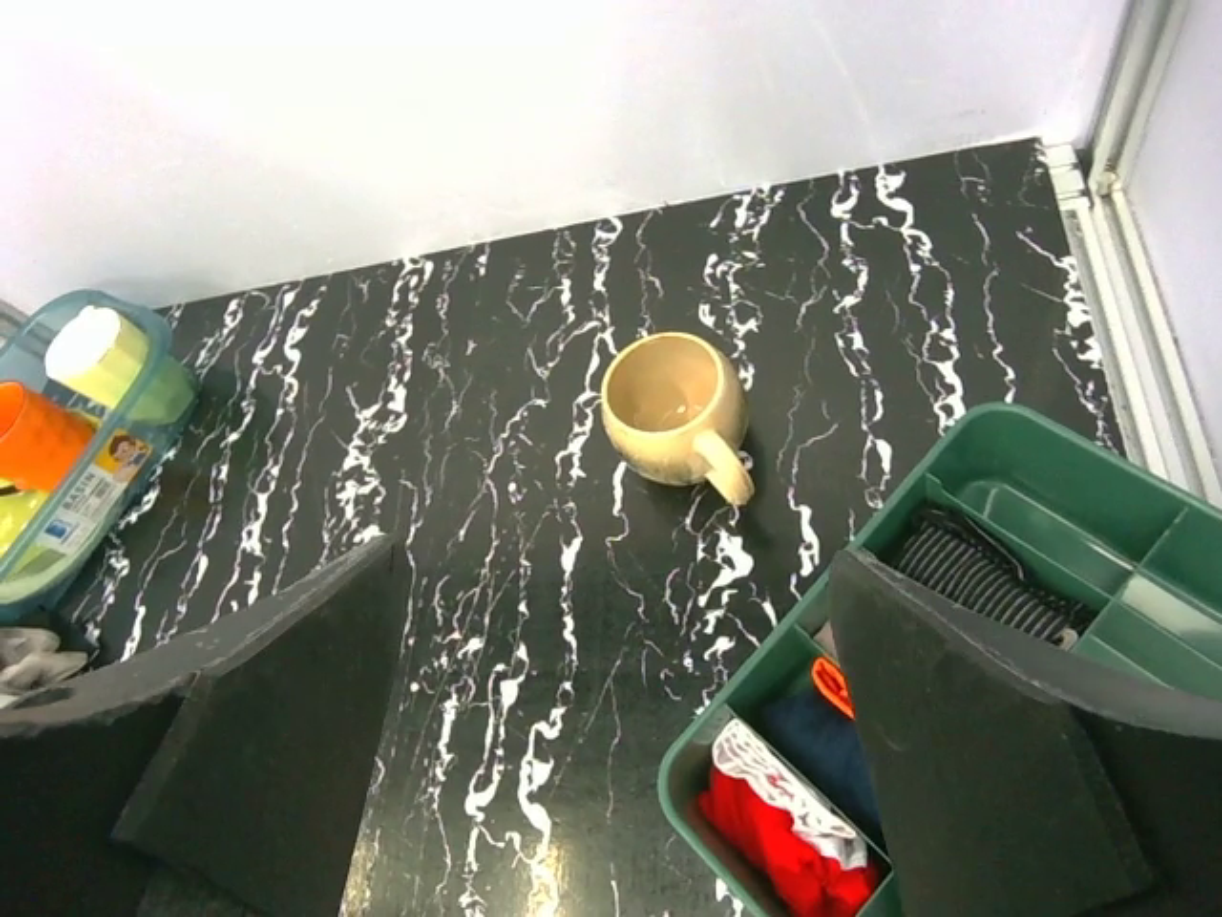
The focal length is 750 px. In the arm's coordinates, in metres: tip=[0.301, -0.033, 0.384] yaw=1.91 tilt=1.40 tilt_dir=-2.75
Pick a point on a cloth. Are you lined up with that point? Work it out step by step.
Cloth: pixel (778, 822)
Spot straight below the gripper: (784, 768)
Gap right in the picture ≈ -0.007 m
Gap up in the picture ≈ -0.026 m
Picture right, in the arm's axes = (cos(yaw), sin(yaw)) = (cos(1.91), sin(1.91)) = (-0.333, 0.943)
Picture up, in the arm's axes = (-sin(yaw), cos(yaw)) = (-0.943, -0.333)
Move = gap right * picture right + gap up * picture up = -0.007 * (-0.333, 0.943) + (-0.026) * (-0.943, -0.333) = (0.027, 0.002) m
Target = tip + move = (0.301, -0.033) + (0.027, 0.002) = (0.328, -0.031) m
Length of the move = sqrt(0.027^2 + 0.002^2) = 0.027 m
Lined up (within 0.02 m)? 0.027 >= 0.02, so no
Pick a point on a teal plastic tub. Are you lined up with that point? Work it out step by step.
Teal plastic tub: pixel (1104, 533)
Spot straight below the gripper: (784, 768)
Gap right in the picture ≈ 0.199 m
Gap up in the picture ≈ 0.126 m
Picture right, in the arm's axes = (cos(yaw), sin(yaw)) = (cos(1.91), sin(1.91)) = (-0.333, 0.943)
Picture up, in the arm's axes = (-sin(yaw), cos(yaw)) = (-0.943, -0.333)
Move = gap right * picture right + gap up * picture up = 0.199 * (-0.333, 0.943) + 0.126 * (-0.943, -0.333) = (-0.185, 0.146) m
Target = tip + move = (0.301, -0.033) + (-0.185, 0.146) = (0.116, 0.113) m
Length of the move = sqrt((-0.185)^2 + 0.146^2) = 0.236 m
Lined up (within 0.02 m)? 0.236 >= 0.02, so no
